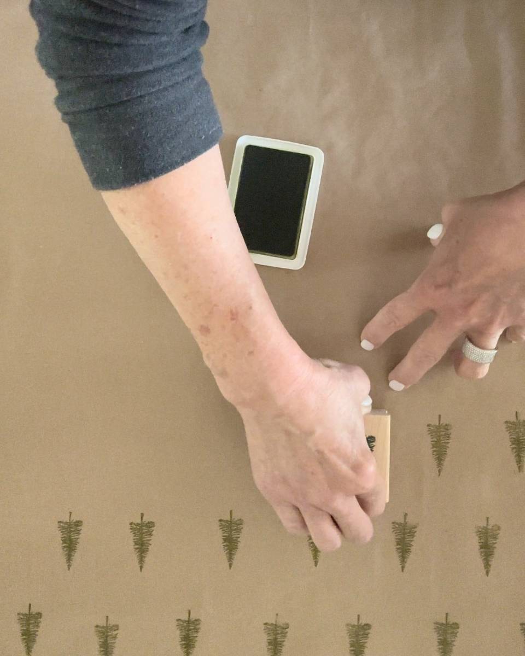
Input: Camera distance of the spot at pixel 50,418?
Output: 20.5 inches.
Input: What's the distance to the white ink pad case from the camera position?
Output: 20.5 inches.
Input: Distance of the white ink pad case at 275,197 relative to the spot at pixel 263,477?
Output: 8.1 inches.
